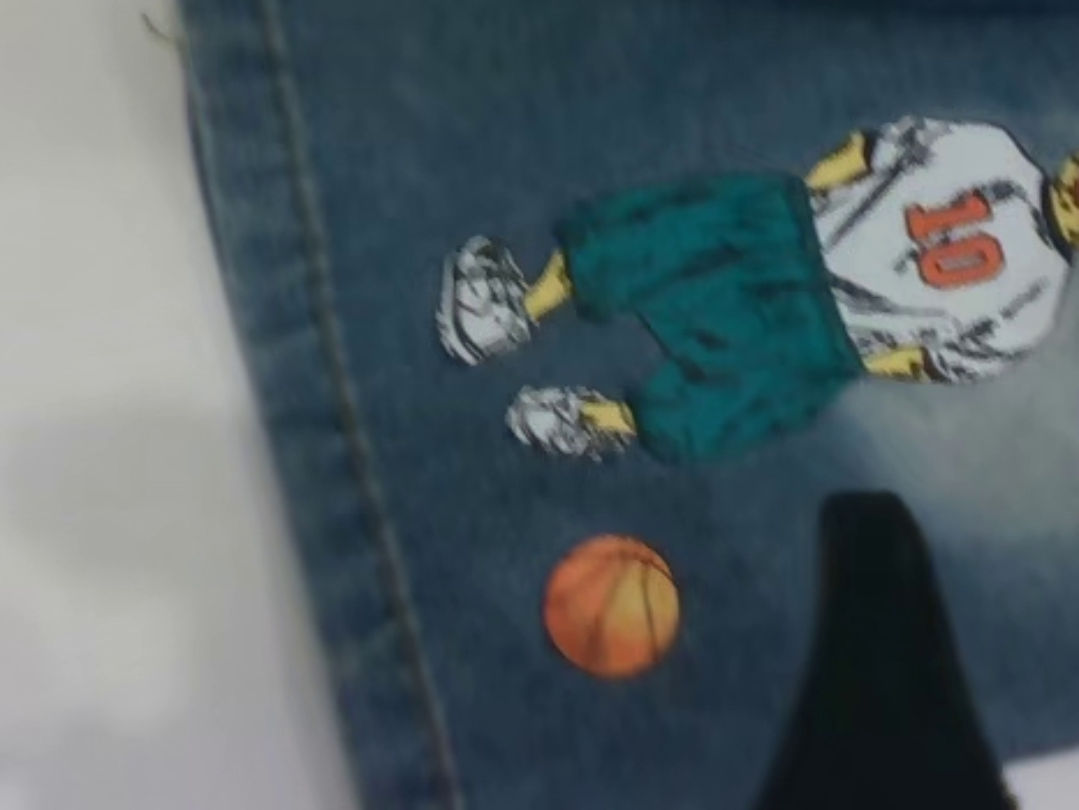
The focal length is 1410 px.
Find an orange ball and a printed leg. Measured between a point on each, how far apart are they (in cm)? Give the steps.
Orange ball: at (612, 605), depth ~ 26.2 cm
Printed leg: at (818, 276), depth ~ 28.2 cm
Difference across the image ~ 7.3 cm
Depth difference = 28.2 - 26.2 = 2.0 cm
Total distance = sqrt(difference across the image**2 + depth difference**2) = sqrt(7.3**2 + 2.0**2) = 7.6 cm
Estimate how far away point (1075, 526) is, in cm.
28.4
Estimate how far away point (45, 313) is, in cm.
25.6
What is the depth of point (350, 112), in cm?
26.8
